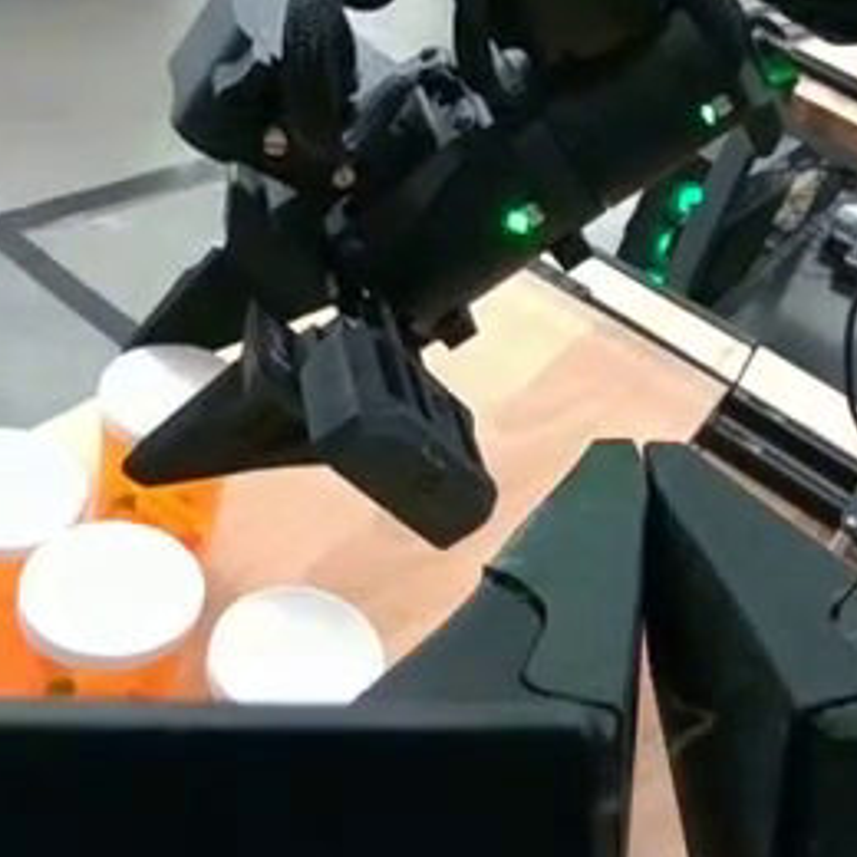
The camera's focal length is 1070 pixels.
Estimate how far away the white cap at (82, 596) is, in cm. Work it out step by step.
Physical span ≈ 4.5 cm
Edge pixels: (18, 596), (202, 596)
Apparent span = 202 − 18 = 184 px
Distance from the camera = focal length × physical span / apparent span = 1070 × 4.5 / 184 = 26.2 cm
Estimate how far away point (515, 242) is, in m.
0.314
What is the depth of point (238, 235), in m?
0.329
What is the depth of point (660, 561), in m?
0.086
